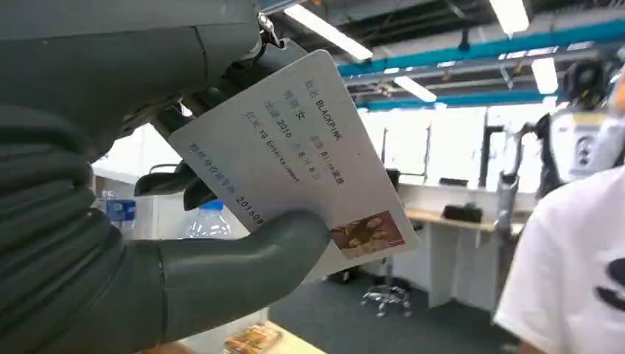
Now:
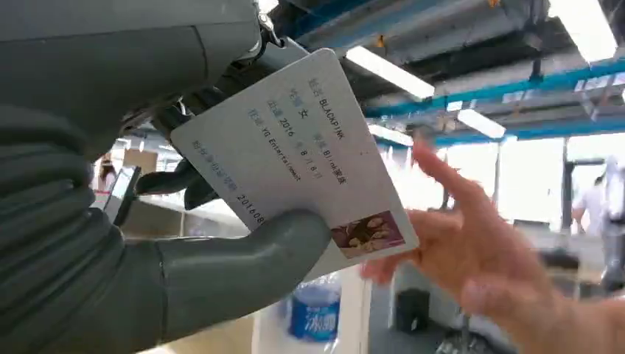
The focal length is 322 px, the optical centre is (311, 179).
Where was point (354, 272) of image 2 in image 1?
hidden
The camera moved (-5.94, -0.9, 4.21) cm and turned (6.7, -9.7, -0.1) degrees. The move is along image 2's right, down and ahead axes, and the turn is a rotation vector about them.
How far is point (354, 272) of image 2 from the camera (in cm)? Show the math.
Same point in image 1: hidden, so can't triangulate
Depth ≈ 47.4 cm
